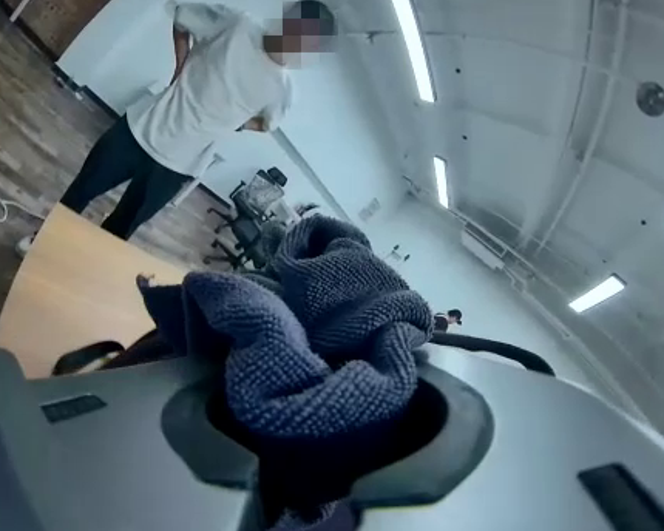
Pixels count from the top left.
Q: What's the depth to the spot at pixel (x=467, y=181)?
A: About 3.535 metres from the camera.
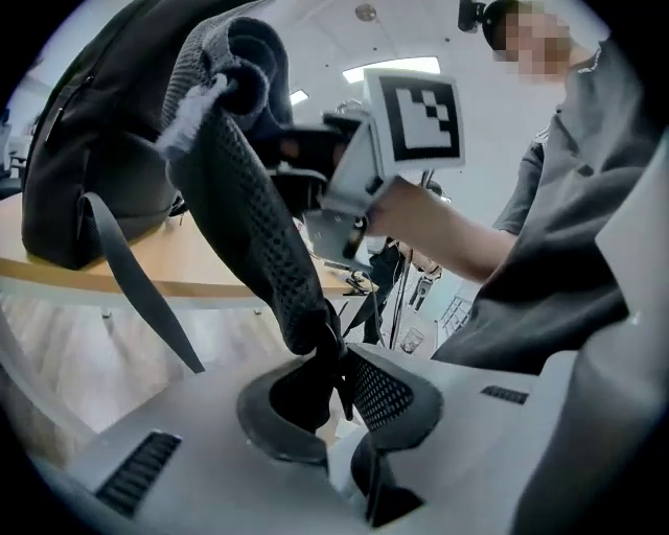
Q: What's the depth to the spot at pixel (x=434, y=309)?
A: About 4.314 metres from the camera.
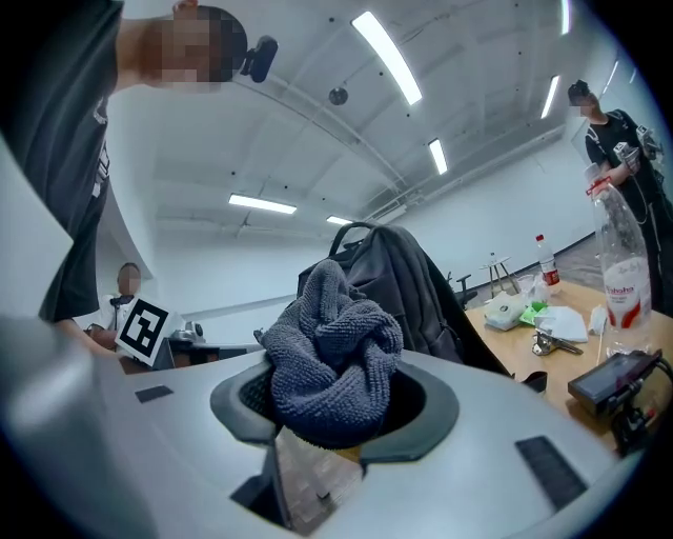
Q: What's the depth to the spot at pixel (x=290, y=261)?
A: About 4.266 metres from the camera.
